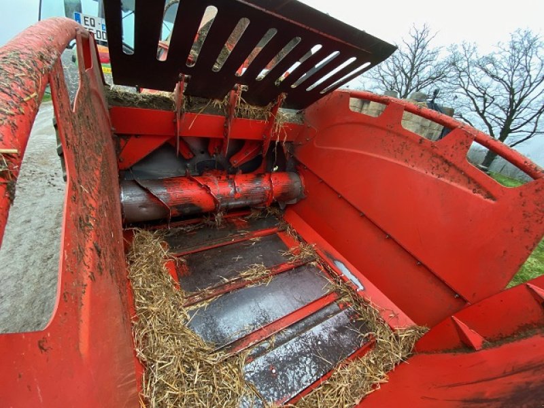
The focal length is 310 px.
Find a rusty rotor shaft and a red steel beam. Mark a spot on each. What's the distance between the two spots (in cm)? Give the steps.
Rusty rotor shaft: pixel (205, 194), depth ≈ 236.8 cm
Red steel beam: pixel (191, 125), depth ≈ 225.7 cm
Offset in the image plane ≈ 51.1 cm
Depth offset = 236.8 - 225.7 = 11.1 cm
Total distance = √(offset in the image plane² + depth offset²) = √(51.1² + 11.1²) = 52.3 cm
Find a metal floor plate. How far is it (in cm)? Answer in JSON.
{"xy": [257, 304], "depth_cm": 203.1}
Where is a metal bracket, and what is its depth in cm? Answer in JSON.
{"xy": [179, 120], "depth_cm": 217.1}
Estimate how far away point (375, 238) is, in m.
2.319
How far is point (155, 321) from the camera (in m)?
1.716
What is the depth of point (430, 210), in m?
2.011
